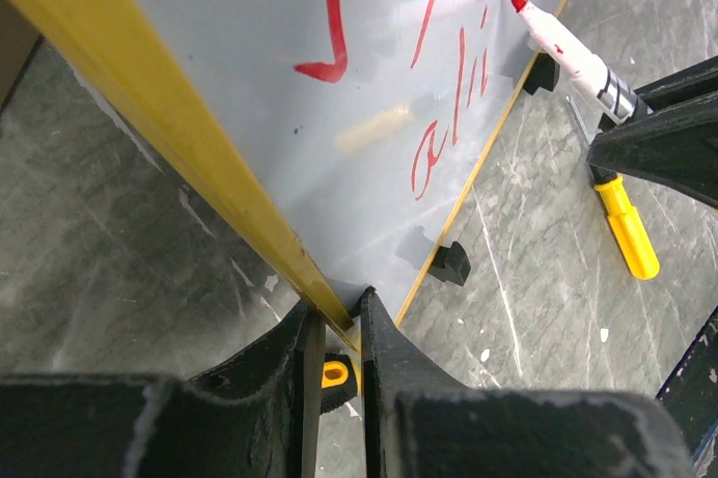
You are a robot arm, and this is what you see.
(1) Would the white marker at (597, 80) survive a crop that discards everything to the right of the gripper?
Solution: no
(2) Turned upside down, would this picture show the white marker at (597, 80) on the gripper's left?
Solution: yes
